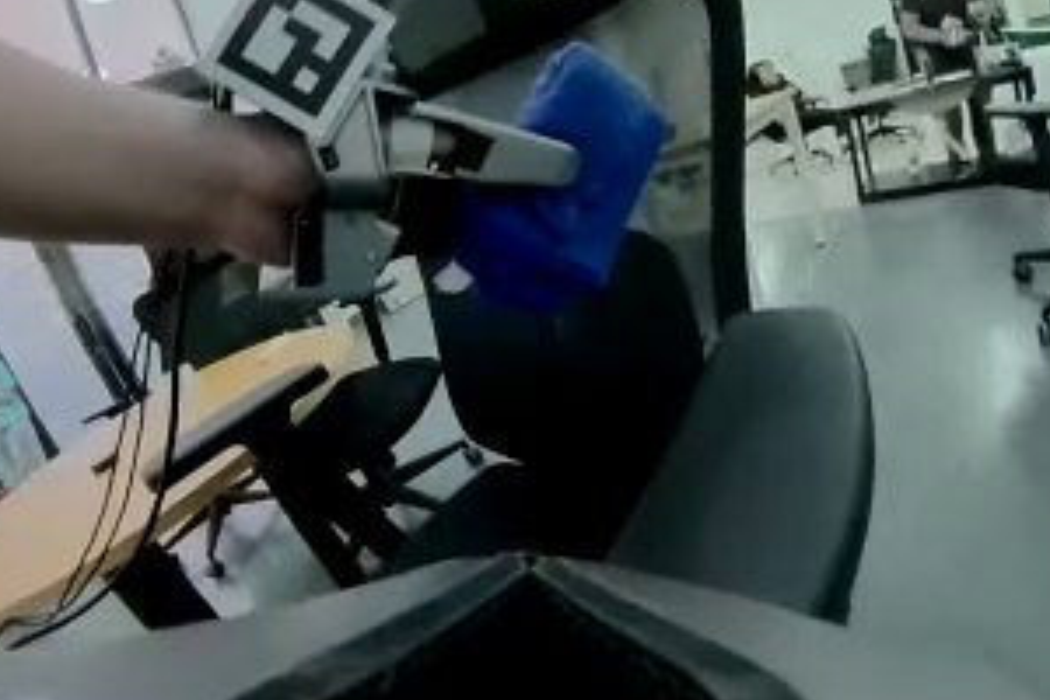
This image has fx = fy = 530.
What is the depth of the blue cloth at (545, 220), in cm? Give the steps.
Real span ≈ 14.9 cm
Opposite edges: (496, 298), (633, 82)
Apparent span = √((633 - 496)² + (298 - 82)²) = 256 px
Distance = focal length · real span / apparent span = 530 · 14.9 / 256 = 30.8 cm
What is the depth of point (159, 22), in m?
3.73
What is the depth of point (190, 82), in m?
3.95
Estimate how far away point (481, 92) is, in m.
0.60
